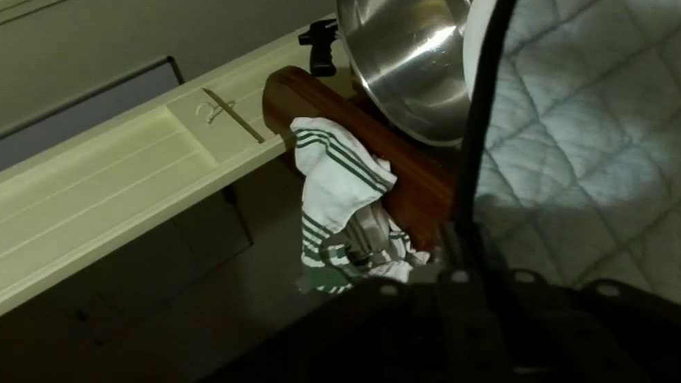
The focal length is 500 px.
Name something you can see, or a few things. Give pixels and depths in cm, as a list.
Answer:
- mat (618, 133): 19.3 cm

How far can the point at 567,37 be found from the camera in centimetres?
19.1

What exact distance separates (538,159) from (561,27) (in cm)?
5.1

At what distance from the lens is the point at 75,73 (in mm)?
1095

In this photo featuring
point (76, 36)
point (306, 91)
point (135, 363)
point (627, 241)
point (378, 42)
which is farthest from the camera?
point (135, 363)

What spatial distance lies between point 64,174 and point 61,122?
251 millimetres

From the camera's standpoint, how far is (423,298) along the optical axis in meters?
0.125

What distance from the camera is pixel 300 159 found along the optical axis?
2.430 feet

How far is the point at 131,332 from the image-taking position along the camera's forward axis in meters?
1.678

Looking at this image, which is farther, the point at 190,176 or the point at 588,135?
the point at 190,176

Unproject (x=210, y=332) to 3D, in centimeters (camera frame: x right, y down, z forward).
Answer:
(-47.4, 51.7, 186.5)

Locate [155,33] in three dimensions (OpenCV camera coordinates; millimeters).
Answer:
(-404, -347, 1142)

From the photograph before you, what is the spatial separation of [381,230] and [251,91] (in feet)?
1.446

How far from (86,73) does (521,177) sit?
3.679 ft

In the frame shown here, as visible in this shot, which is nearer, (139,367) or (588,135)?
(588,135)

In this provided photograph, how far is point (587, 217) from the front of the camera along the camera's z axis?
7.55 inches

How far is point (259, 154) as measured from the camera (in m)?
0.921

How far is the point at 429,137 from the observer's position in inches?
24.81
